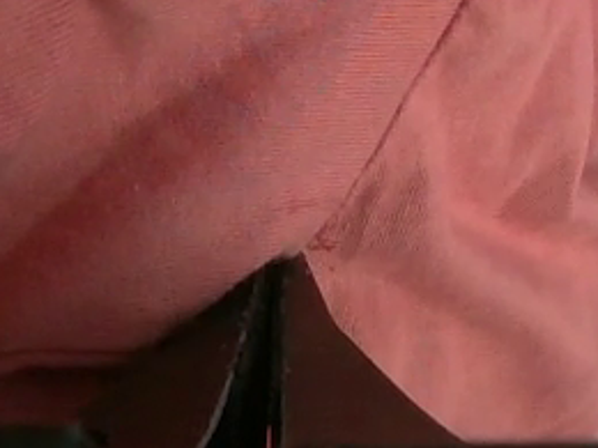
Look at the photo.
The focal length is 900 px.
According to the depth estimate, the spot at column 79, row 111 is 0.106 m from the camera.
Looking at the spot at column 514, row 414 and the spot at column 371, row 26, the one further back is the spot at column 514, row 414.
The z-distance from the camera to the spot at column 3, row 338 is 0.114 m.
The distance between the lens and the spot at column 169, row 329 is 0.124 m.
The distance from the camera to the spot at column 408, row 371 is 0.179 m.
